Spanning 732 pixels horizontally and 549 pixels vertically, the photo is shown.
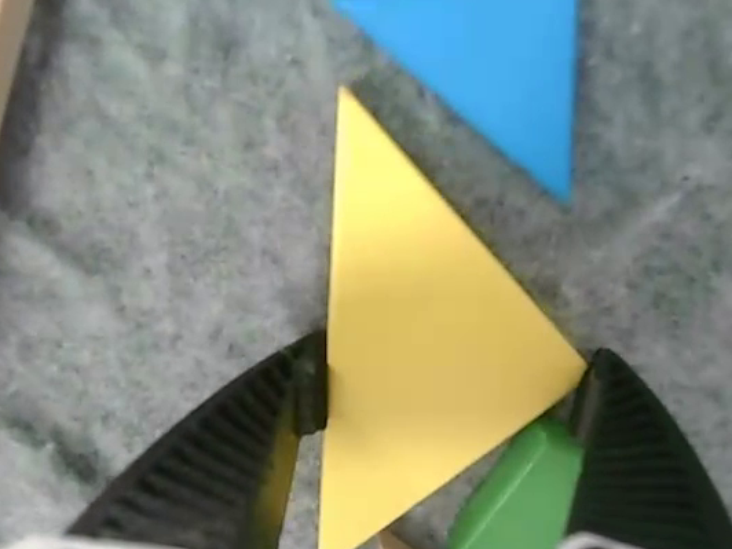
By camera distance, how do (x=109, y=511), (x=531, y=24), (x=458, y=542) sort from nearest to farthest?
(x=109, y=511) → (x=531, y=24) → (x=458, y=542)

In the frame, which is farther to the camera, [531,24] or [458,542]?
[458,542]

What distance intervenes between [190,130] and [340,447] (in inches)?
5.14

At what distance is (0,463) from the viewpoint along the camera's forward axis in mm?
264

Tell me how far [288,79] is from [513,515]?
18.3 cm

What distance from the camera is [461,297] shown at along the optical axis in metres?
0.222

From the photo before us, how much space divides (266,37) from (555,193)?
0.109 meters

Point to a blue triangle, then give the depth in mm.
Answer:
(486,43), 191 mm

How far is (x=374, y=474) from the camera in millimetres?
248

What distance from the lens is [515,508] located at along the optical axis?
246 millimetres

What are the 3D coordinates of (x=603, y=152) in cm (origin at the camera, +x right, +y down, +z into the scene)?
(8.0, -4.1, 21.1)

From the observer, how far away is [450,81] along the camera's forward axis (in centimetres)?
19.7

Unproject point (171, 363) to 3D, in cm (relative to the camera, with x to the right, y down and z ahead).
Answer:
(-7.6, 3.5, 24.6)

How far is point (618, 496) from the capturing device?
0.381ft

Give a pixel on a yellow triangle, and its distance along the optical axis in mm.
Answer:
(423,310), 224 mm

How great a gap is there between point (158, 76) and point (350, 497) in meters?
0.173

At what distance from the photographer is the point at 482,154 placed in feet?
0.707

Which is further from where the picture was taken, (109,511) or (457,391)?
(457,391)

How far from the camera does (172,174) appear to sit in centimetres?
21.9
